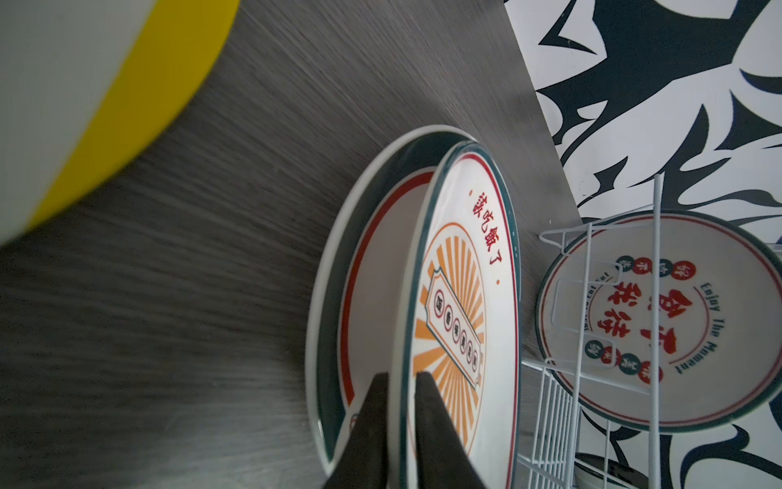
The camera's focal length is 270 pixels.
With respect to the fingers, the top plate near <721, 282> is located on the right.
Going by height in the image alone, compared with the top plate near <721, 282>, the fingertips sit lower.
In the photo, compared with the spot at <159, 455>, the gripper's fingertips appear higher.
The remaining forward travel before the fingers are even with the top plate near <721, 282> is 132mm.
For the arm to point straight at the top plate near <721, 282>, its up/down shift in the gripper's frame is 54mm down.
